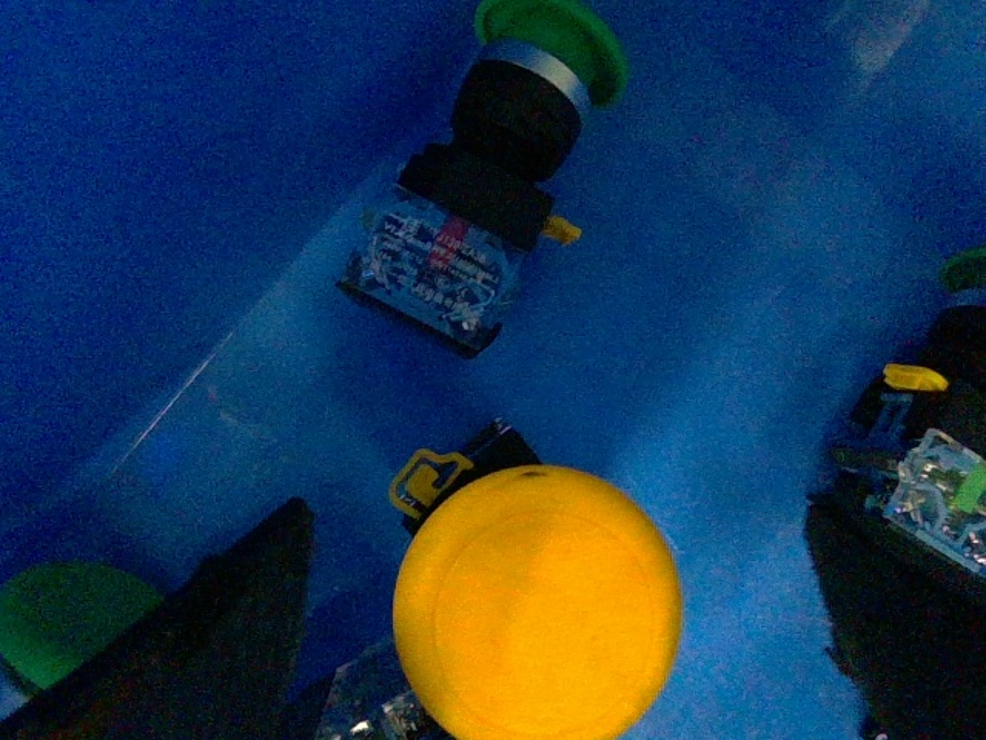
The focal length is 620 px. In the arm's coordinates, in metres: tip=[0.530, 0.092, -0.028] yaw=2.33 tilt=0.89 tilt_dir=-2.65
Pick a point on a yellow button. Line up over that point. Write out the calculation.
Yellow button: at (538, 603)
Where the gripper would land: (546, 510)
Gap right in the picture ≈ -0.011 m
Gap up in the picture ≈ -0.014 m
Picture right, in the arm's axes = (cos(yaw), sin(yaw)) = (cos(2.33), sin(2.33)) = (-0.688, 0.725)
Picture up, in the arm's axes = (-sin(yaw), cos(yaw)) = (-0.725, -0.688)
Move = gap right · picture right + gap up · picture up = -0.011 · (-0.688, 0.725) + (-0.014) · (-0.725, -0.688) = (0.018, 0.002) m
Goal = tip + move = (0.530, 0.092) + (0.018, 0.002) = (0.548, 0.094) m
Length of the move = √(0.018² + 0.002²) = 0.018 m
Lined up already (within 0.02 m)? 0.018 < 0.02, so yes
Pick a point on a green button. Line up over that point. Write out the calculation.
Green button: at (509, 108)
Where the gripper would land: (546, 510)
Gap right in the picture ≈ -0.006 m
Gap up in the picture ≈ 0.082 m
Picture right, in the arm's axes = (cos(yaw), sin(yaw)) = (cos(2.33), sin(2.33)) = (-0.688, 0.725)
Picture up, in the arm's axes = (-sin(yaw), cos(yaw)) = (-0.725, -0.688)
Move = gap right · picture right + gap up · picture up = -0.006 · (-0.688, 0.725) + 0.082 · (-0.725, -0.688) = (-0.055, -0.061) m
Goal = tip + move = (0.530, 0.092) + (-0.055, -0.061) = (0.475, 0.031) m
Length of the move = √((-0.055)² + (-0.061)²) = 0.082 m
Lined up already (within 0.02 m)? 0.082 ≥ 0.02, so no
